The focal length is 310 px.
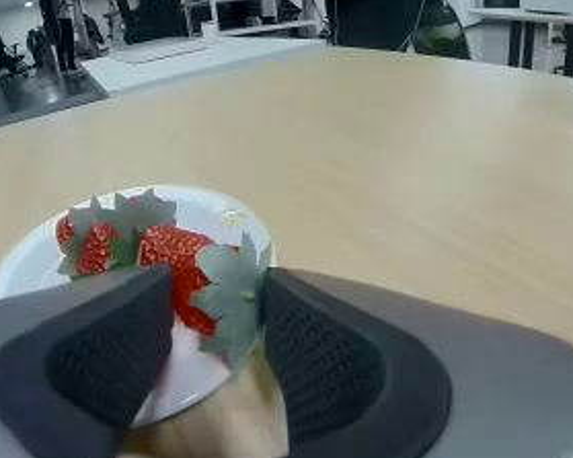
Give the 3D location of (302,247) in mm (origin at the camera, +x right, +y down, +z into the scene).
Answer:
(9, 10, 174)

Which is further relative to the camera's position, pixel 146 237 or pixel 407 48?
pixel 407 48

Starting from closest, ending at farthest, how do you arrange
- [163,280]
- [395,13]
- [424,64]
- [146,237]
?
[163,280], [146,237], [424,64], [395,13]

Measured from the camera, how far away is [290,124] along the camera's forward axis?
0.309m

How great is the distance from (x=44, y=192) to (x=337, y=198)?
23.7 cm

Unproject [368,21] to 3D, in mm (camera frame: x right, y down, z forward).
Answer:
(289, -624, 830)

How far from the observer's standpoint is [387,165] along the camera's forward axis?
23.4 centimetres

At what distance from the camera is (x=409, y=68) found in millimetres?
455

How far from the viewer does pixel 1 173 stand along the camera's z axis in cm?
24.2

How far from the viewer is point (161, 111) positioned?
36.9 cm

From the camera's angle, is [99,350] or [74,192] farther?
[74,192]

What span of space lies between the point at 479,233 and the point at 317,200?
97mm

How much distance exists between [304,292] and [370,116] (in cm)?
26.4

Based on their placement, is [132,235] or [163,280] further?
[132,235]

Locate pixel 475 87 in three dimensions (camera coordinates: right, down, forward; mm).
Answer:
(257, -165, 361)

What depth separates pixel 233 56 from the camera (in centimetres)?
63.3

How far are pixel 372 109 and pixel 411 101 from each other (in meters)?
0.055

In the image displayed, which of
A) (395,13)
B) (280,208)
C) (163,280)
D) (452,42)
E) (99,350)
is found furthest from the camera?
(452,42)

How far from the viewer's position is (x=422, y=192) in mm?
204

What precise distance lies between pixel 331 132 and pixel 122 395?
261mm

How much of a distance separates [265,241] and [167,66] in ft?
2.061

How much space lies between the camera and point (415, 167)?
22.8 cm

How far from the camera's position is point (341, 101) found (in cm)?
35.2
